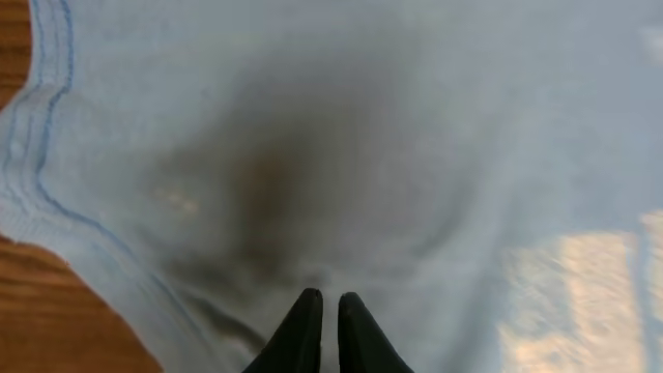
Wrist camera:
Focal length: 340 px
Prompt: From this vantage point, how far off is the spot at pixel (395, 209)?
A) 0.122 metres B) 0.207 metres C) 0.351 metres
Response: A) 0.122 metres

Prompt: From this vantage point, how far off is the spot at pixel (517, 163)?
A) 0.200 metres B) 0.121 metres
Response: B) 0.121 metres

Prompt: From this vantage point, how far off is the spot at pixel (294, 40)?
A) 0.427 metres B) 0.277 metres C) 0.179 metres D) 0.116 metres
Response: D) 0.116 metres

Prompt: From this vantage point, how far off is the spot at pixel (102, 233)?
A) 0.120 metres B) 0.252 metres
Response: A) 0.120 metres

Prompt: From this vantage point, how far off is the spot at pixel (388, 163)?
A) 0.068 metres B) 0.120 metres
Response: B) 0.120 metres

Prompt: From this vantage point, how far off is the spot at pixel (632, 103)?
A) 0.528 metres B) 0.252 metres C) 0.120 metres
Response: C) 0.120 metres

